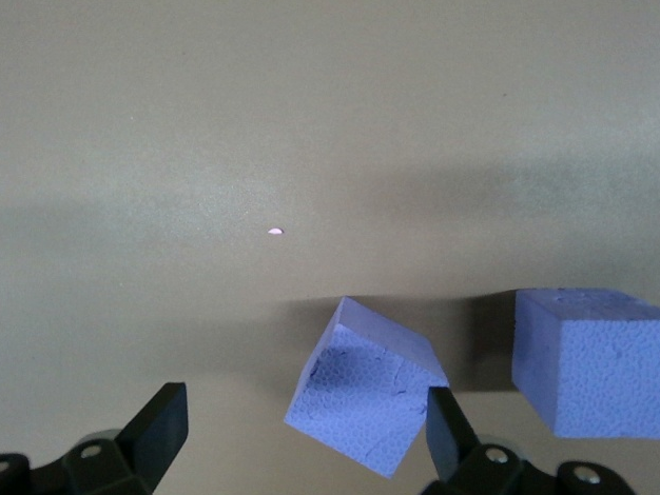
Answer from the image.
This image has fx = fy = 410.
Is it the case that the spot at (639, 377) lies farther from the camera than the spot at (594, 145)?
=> No.
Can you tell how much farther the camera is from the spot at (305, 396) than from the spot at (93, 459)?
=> 99 millimetres more distance.
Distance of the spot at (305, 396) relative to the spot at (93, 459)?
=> Best guess: 112 millimetres.
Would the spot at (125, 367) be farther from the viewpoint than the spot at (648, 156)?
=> Yes.
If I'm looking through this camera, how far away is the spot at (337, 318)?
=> I'd say 210 millimetres.
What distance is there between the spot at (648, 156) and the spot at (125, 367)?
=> My estimate is 349 millimetres.
